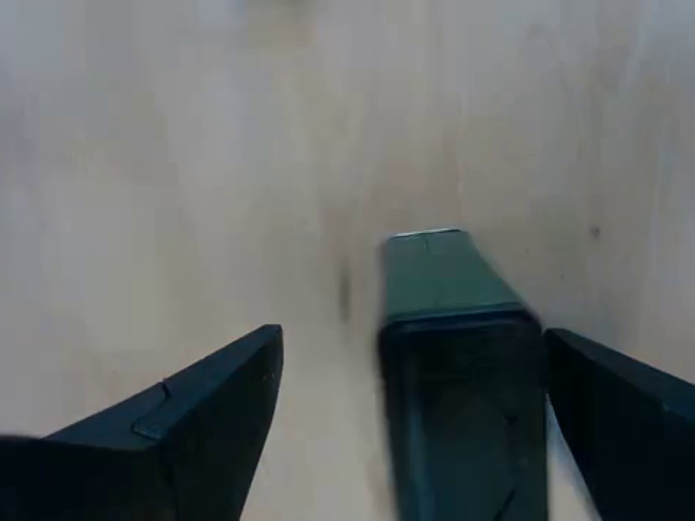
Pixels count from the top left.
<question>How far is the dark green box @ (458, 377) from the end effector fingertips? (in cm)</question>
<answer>2.6 centimetres.</answer>
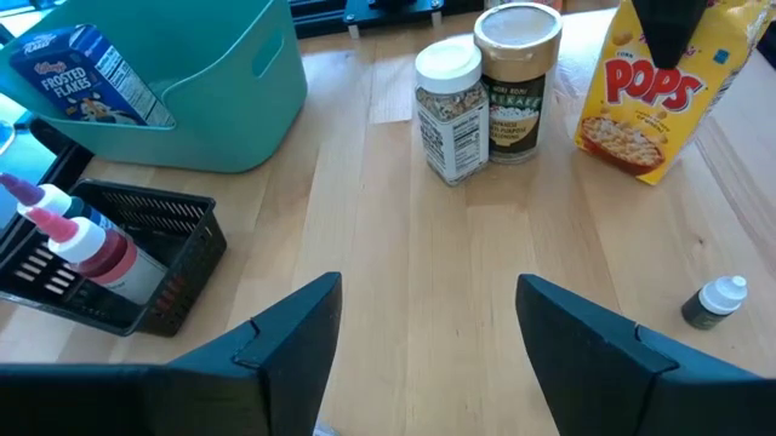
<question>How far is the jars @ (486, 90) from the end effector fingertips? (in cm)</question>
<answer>21.6 centimetres.</answer>
